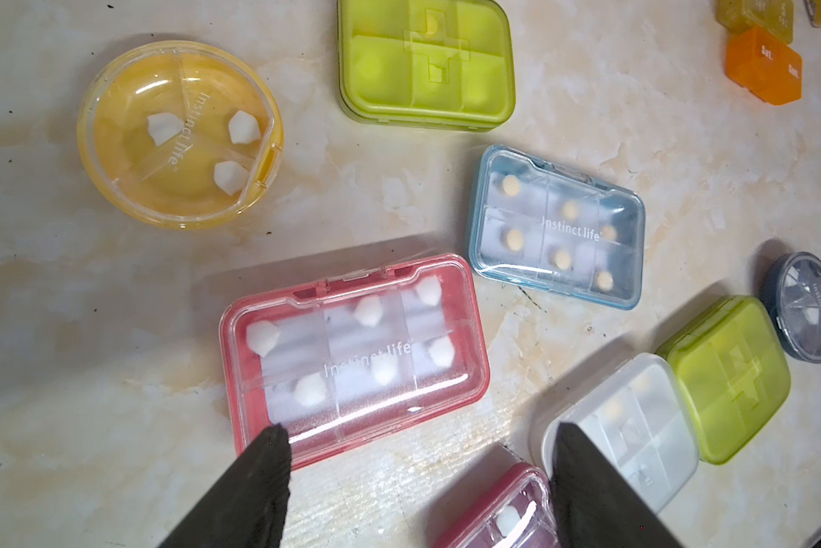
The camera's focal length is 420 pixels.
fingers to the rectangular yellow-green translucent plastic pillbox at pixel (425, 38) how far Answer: The rectangular yellow-green translucent plastic pillbox at pixel (425, 38) lies roughly 18.5 cm from the fingertips.
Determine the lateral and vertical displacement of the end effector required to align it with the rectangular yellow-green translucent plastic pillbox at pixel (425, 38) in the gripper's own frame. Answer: Aligning the claw with the rectangular yellow-green translucent plastic pillbox at pixel (425, 38) in the gripper frame takes 0.7 cm to the right and 7.0 cm up.
